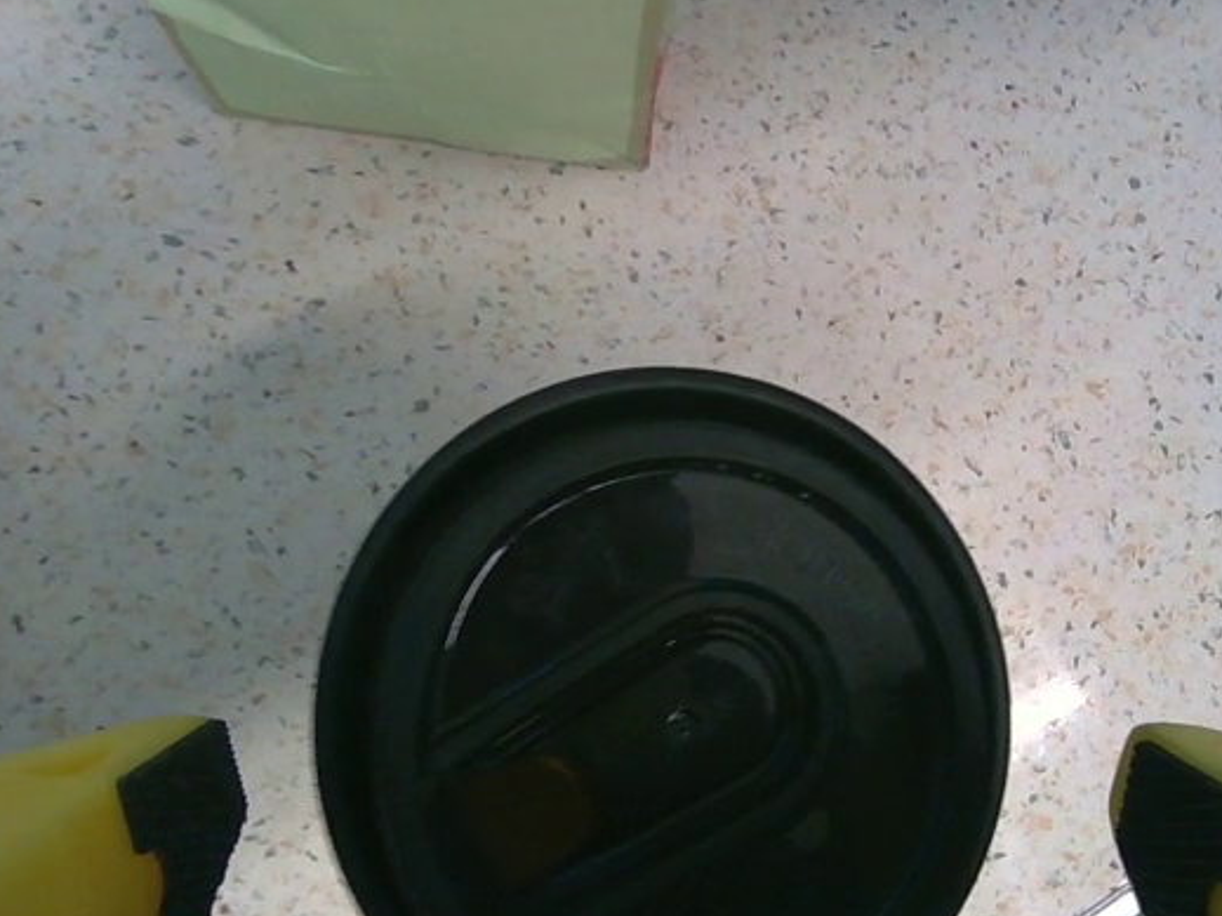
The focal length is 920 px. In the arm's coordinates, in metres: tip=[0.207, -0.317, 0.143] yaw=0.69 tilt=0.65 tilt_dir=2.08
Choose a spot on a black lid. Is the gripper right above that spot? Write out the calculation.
Black lid: pixel (665, 681)
Spot straight below the gripper: (640, 727)
Gap right in the picture ≈ 0.003 m
Gap up in the picture ≈ 0.005 m
Picture right, in the arm's axes = (cos(yaw), sin(yaw)) = (cos(0.69), sin(0.69)) = (0.771, 0.637)
Picture up, in the arm's axes = (-sin(yaw), cos(yaw)) = (-0.637, 0.771)
Move = gap right × picture right + gap up × picture up = 0.003 × (0.771, 0.637) + 0.005 × (-0.637, 0.771) = (-0.001, 0.006) m
Target = tip + move = (0.207, -0.317) + (-0.001, 0.006) = (0.206, -0.311) m
Distance to move = √((-0.001)² + 0.006²) = 0.006 m
Lined up (within 0.02 m)? 0.006 < 0.02, so yes
